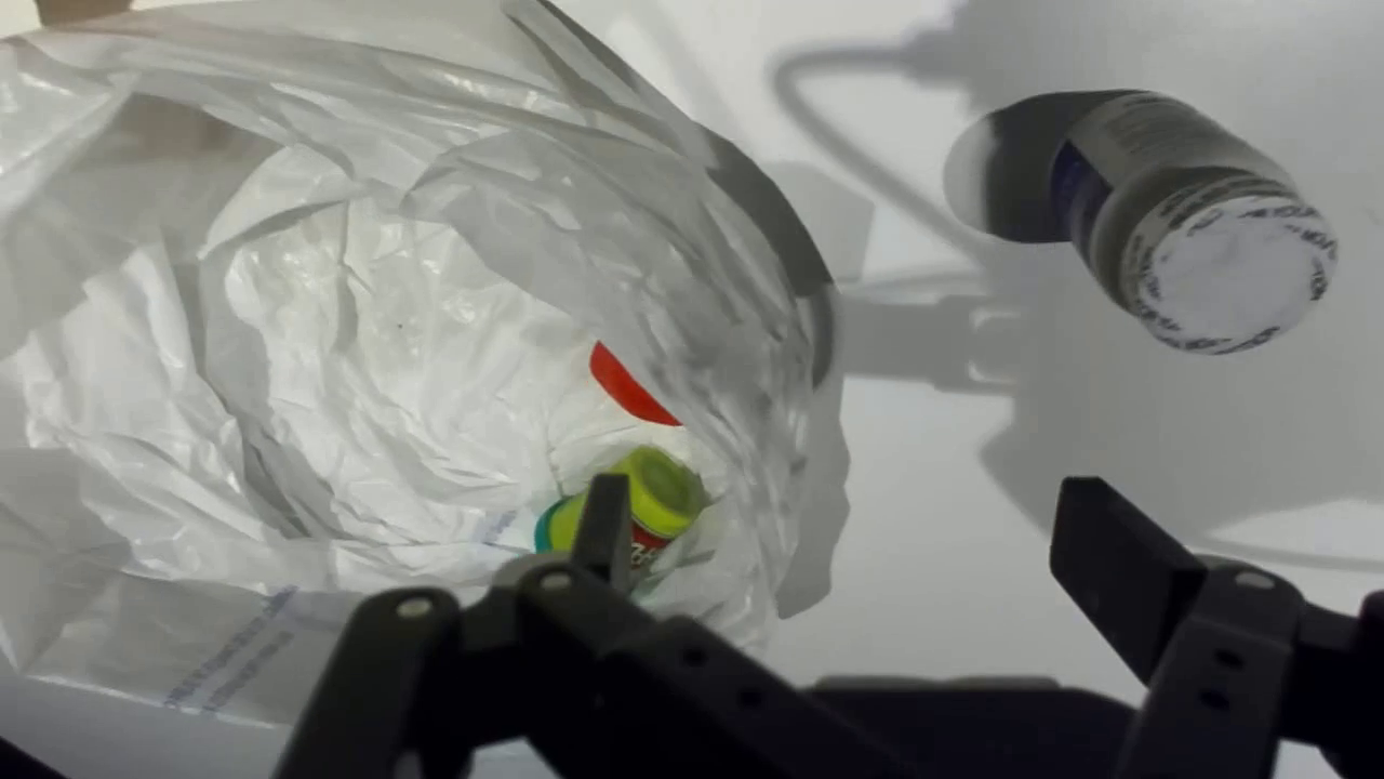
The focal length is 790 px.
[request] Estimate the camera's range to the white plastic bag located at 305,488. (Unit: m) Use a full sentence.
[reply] Looking through the camera, the white plastic bag located at 305,488 is about 0.374 meters away.
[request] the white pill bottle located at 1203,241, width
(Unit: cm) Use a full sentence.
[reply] The true width of the white pill bottle located at 1203,241 is 4.7 centimeters.
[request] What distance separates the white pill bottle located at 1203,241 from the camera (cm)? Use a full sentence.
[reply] The depth of the white pill bottle located at 1203,241 is 17.0 centimeters.
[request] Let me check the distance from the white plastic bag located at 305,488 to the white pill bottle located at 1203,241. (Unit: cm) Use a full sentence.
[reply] The white plastic bag located at 305,488 and the white pill bottle located at 1203,241 are 36.6 centimeters apart.
